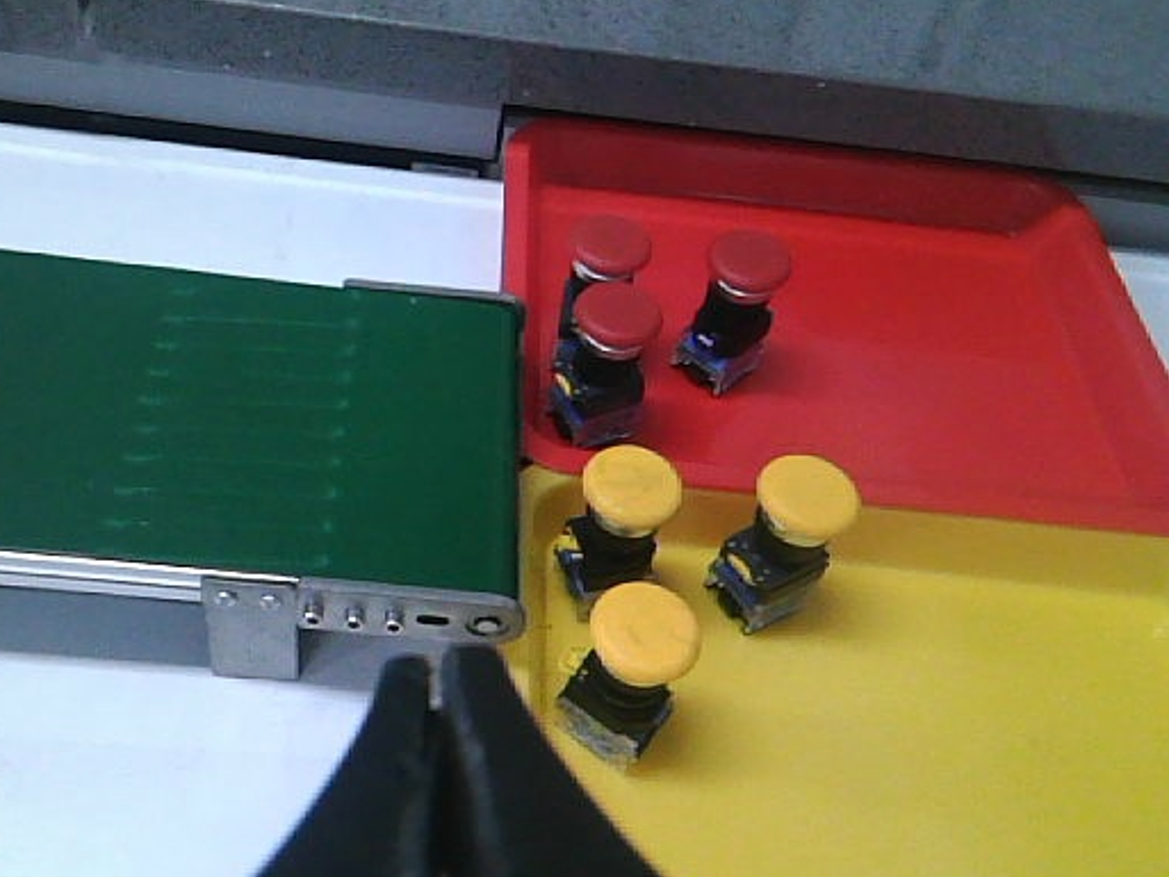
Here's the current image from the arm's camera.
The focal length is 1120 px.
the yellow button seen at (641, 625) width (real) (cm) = 3.6
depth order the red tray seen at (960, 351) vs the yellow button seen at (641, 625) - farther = red tray
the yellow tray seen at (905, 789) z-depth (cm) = 43.2
